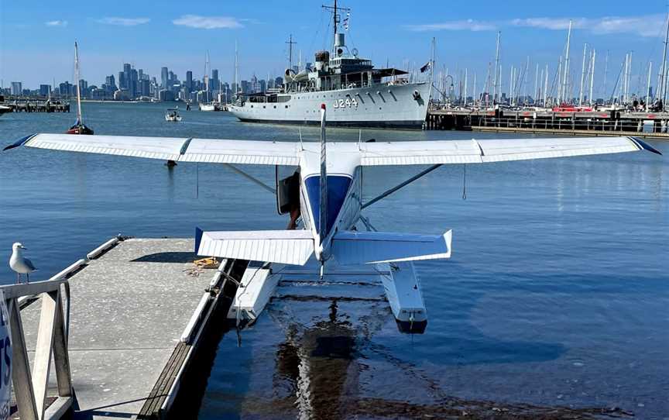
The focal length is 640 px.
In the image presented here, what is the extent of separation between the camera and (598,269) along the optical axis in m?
15.5

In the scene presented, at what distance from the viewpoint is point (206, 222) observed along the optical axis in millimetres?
20453

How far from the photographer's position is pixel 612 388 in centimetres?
900

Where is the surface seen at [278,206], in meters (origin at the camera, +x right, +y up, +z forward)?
(-1.26, 0.08, 14.35)

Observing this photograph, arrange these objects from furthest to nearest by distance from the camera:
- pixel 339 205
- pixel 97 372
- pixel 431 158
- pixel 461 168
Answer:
pixel 461 168 > pixel 431 158 > pixel 339 205 > pixel 97 372

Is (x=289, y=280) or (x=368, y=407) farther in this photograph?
(x=289, y=280)

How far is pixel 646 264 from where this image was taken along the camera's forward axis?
52.7 feet

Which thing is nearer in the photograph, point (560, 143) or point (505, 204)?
point (560, 143)

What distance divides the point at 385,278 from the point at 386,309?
84cm

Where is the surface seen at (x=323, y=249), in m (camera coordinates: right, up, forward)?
(-0.16, -0.55, 9.08)

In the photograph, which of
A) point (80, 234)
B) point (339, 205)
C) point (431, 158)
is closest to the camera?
point (339, 205)

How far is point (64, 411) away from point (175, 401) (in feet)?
5.73

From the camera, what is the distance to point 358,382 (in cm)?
908

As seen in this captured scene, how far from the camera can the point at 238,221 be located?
20594mm

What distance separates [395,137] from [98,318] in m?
63.2

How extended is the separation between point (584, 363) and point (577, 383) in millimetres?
837

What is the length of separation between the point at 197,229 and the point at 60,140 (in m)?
6.09

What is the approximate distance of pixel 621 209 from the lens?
2512 centimetres

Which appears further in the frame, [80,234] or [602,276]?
[80,234]

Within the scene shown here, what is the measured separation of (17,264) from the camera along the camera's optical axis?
8766 mm

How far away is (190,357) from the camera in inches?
326

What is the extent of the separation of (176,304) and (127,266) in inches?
110

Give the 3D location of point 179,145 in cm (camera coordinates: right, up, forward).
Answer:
(-327, 136, 1351)
